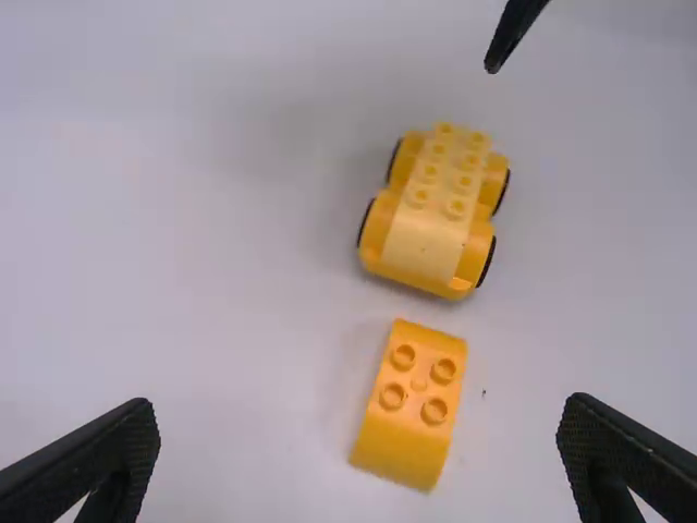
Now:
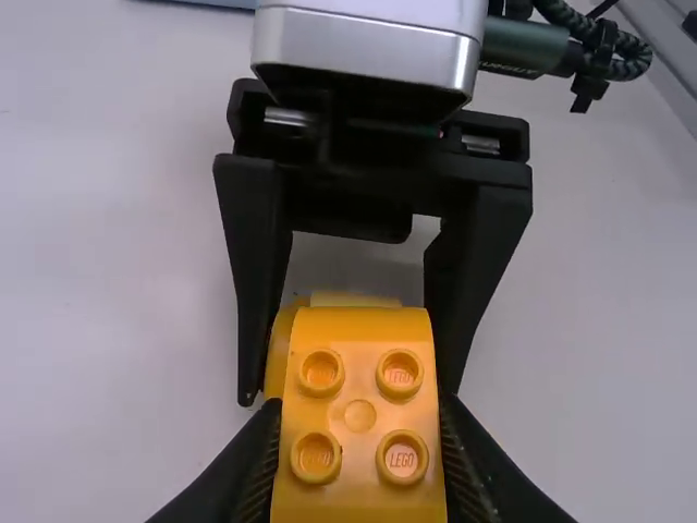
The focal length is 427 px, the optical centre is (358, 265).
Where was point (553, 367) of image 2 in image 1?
[612, 197]
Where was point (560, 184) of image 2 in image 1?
[629, 82]
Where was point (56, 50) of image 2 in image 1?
out of view
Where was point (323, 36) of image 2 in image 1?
out of view
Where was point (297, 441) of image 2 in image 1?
moved
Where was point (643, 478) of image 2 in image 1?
[669, 262]
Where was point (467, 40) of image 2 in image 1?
out of view
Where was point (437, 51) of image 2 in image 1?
out of view
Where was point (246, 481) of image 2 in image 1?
on the gripper
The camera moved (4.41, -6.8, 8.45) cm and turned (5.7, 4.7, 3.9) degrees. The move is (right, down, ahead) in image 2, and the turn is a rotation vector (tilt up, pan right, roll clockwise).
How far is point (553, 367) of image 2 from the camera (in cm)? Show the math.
Match in image 1: (612, 197)
Lens distortion: small
With the camera's turn undone = (612, 197) rotated by (-5.7, -4.7, -3.9) degrees = (561, 227)
Disparity in y = 227 - 367 = -140 px
Pixels from centre = 227 - 265 = -38 px
Depth = (focal length * move down - pixels from centre * move ahead) / disparity = (427 * (-6.8) - (-38) * 8.45) / (-140) = (-2903.6 - (-321.1)) / (-140) = -2582.5 / (-140) = 18.4 cm
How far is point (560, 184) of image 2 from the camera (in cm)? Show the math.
Match in image 1: (629, 82)
Lens distortion: small
With the camera's turn undone = (629, 82) rotated by (-5.7, -4.7, -3.9) degrees = (563, 122)
Disparity in y = 122 - 184 = -62 px
Pixels from centre = 122 - 265 = -143 px
Depth = (focal length * move down - pixels from centre * move ahead) / disparity = (427 * (-6.8) - (-143) * 8.45) / (-62) = (-2903.6 - (-1208.35)) / (-62) = -1695.25 / (-62) = 27.3 cm
